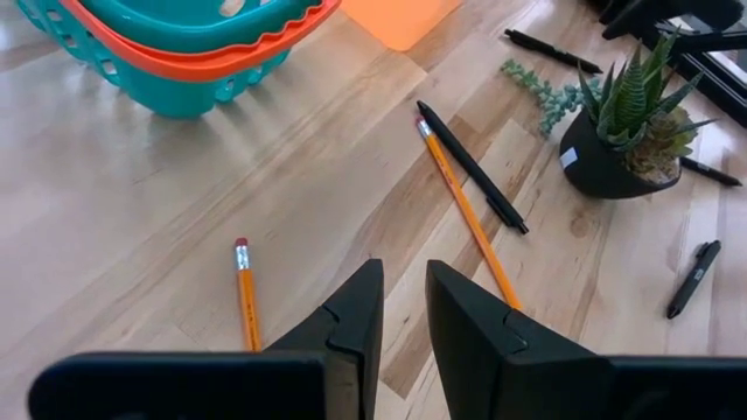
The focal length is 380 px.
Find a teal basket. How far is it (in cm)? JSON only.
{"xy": [180, 99], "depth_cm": 22.7}
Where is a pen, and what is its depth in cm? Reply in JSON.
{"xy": [498, 203], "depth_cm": 32.1}
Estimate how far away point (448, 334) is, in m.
0.081
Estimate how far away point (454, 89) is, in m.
0.375
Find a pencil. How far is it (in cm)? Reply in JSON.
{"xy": [504, 285], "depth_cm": 29.0}
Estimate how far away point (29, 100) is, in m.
0.228
